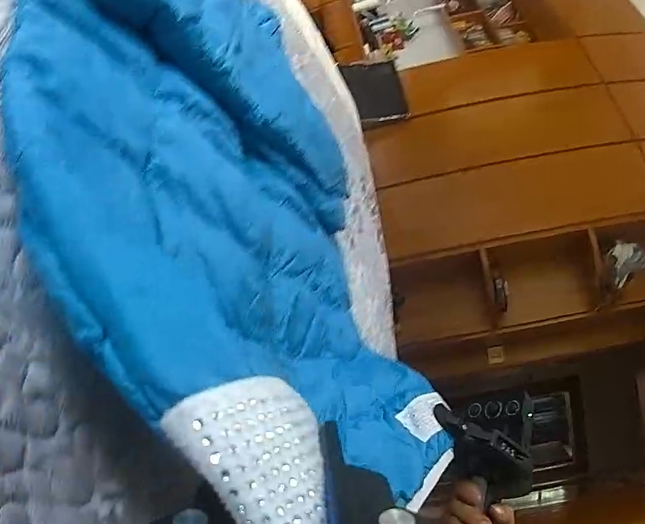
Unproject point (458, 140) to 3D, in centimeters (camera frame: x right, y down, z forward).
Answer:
(66.5, -60.8, 209.1)

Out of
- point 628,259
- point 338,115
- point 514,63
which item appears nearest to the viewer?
point 338,115

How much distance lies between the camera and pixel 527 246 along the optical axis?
1.877 metres

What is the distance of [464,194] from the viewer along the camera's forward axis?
6.513ft

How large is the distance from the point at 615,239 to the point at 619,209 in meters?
0.153

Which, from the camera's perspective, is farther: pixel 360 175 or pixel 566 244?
pixel 566 244

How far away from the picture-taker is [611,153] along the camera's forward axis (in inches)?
70.05

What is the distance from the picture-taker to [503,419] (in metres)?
0.484

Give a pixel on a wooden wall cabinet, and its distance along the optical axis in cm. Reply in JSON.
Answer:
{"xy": [581, 212], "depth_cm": 175.2}

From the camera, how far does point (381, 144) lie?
7.347 feet

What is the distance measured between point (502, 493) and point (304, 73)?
0.653 metres

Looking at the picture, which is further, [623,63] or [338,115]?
[623,63]

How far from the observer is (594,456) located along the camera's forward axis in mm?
2727

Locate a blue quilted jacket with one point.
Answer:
(172, 176)

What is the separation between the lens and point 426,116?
220.9cm

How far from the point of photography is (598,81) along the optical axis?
6.313ft

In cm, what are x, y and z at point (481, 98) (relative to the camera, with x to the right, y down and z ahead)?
(82.5, -86.8, 213.2)

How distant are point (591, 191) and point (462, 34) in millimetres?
1810

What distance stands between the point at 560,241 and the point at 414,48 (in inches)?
84.26
